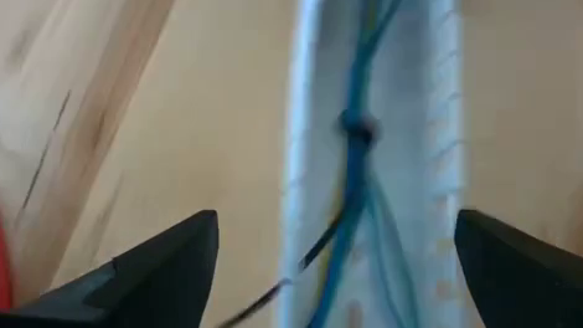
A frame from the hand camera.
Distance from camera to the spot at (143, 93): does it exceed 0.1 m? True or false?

true

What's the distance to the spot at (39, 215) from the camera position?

0.180 m

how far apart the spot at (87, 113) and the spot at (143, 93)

0.027 m

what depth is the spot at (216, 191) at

0.183 m

